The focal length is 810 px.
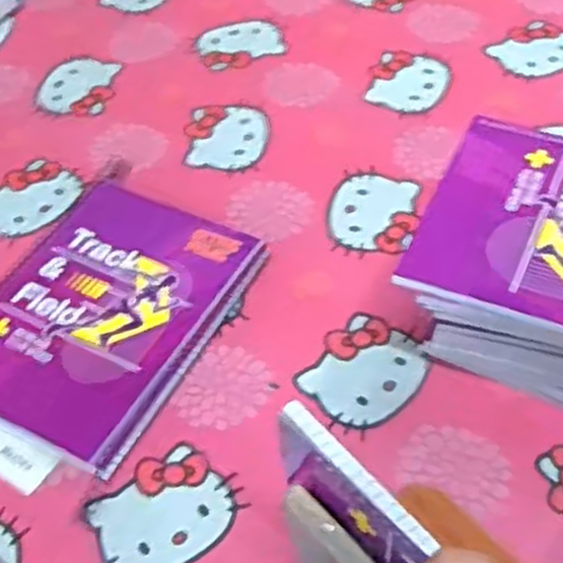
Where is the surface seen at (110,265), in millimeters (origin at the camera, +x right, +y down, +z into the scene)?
(-121, -11, 591)

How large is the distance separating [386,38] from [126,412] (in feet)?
1.45

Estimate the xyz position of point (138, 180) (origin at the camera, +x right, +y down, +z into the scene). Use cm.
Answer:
(-11.4, -8.1, 66.5)

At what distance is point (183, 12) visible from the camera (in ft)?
2.76

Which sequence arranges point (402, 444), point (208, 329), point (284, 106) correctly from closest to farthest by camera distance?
1. point (402, 444)
2. point (208, 329)
3. point (284, 106)

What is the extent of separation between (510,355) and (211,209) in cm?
26.7

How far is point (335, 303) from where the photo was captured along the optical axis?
1.864 ft

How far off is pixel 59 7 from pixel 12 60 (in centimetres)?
9.3

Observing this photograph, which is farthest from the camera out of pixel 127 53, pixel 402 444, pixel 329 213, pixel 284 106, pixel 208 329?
pixel 127 53

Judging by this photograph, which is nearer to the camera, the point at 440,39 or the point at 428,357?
the point at 428,357

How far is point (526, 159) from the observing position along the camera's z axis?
50.4 centimetres

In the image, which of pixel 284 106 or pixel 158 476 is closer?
pixel 158 476

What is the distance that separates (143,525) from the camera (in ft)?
1.59

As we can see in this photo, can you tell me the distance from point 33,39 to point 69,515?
1.660 ft

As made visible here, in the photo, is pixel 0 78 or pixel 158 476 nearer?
pixel 158 476

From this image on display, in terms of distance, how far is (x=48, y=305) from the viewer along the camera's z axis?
0.58 m

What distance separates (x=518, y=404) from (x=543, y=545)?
3.64 inches

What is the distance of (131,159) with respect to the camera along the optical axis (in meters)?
0.69

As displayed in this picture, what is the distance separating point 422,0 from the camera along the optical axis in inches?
31.19

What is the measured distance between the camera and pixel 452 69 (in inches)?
28.23

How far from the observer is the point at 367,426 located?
0.51 meters

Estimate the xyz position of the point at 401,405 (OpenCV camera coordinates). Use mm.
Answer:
(77, 80, 515)

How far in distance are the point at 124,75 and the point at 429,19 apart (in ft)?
0.96
